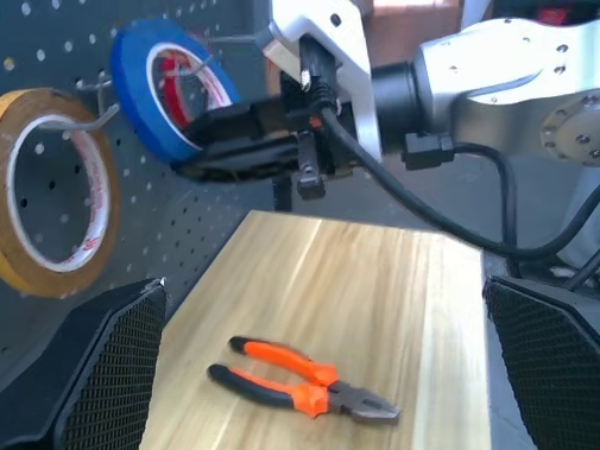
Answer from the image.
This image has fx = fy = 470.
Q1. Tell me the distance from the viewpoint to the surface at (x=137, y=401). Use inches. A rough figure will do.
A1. Somewhere near 3 inches.

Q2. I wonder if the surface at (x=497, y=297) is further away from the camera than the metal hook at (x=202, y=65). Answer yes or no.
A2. No

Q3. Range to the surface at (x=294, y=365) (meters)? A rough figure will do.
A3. That's 0.37 meters.

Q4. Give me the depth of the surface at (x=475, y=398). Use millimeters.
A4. Close to 351 millimeters.

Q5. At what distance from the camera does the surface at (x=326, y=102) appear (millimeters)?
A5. Close to 197 millimeters.

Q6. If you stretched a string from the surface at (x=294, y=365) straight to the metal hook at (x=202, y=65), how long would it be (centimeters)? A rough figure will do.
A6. Looks like 23 centimeters.

